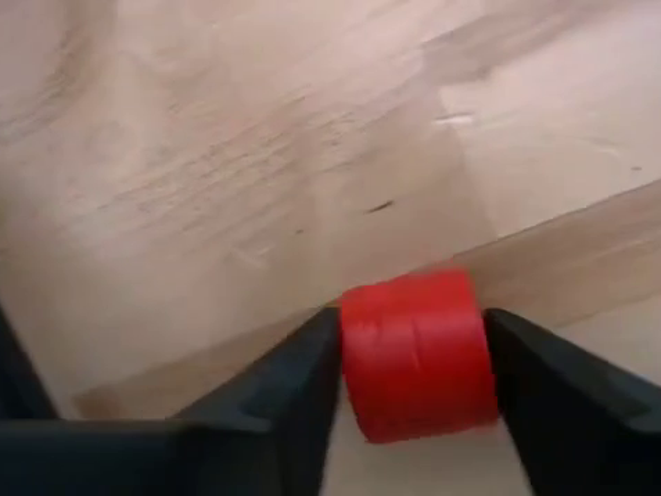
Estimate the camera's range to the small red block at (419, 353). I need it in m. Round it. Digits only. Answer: 0.09
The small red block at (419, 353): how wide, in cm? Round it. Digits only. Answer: 3
